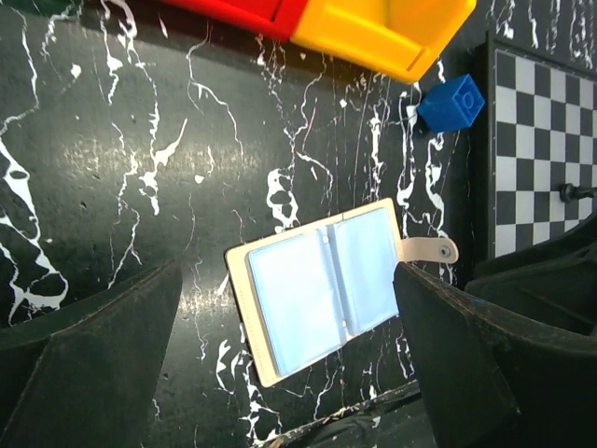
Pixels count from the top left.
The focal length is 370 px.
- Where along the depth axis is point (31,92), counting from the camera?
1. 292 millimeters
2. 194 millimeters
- 2
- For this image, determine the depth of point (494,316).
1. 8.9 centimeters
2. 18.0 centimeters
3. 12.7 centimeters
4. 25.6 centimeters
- 1
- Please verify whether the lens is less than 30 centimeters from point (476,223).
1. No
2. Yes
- 1
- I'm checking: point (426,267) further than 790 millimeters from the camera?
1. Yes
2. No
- 2
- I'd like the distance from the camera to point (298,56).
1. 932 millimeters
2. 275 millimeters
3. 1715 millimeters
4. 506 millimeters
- 2
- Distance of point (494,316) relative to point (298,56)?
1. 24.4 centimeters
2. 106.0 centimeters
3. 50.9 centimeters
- 1
